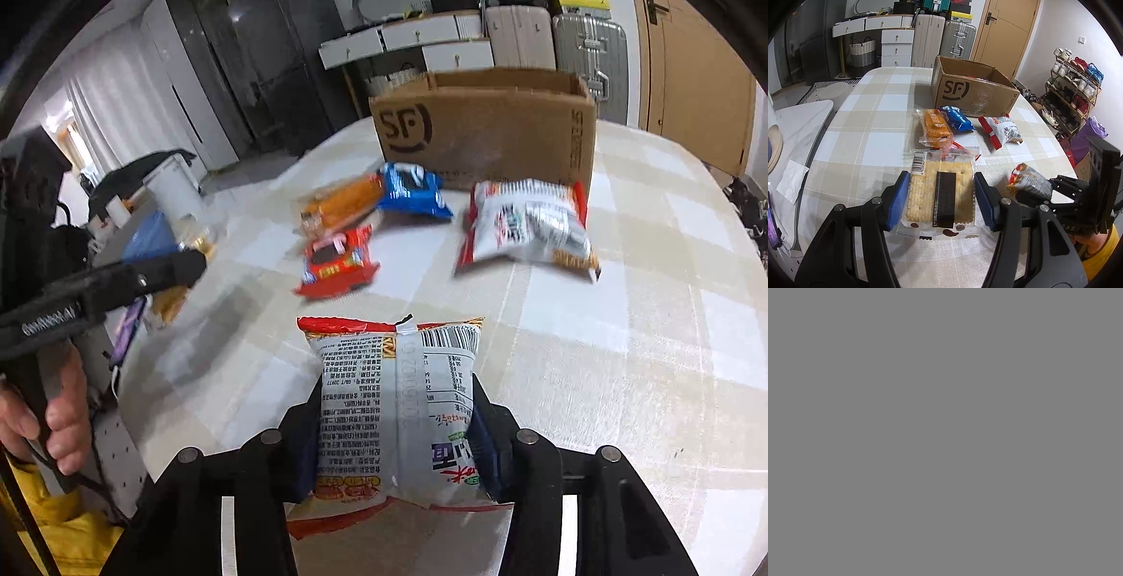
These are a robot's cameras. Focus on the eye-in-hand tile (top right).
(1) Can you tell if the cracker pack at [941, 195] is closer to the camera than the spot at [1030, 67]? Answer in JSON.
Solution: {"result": true}
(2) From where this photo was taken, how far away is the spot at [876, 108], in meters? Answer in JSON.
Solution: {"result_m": 0.332}
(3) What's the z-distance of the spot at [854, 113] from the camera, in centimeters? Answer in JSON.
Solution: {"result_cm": 30.6}
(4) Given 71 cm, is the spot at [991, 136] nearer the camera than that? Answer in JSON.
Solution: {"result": true}
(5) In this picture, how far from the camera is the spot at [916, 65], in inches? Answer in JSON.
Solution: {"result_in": 63.3}
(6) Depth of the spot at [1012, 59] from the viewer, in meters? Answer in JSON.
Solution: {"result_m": 2.157}
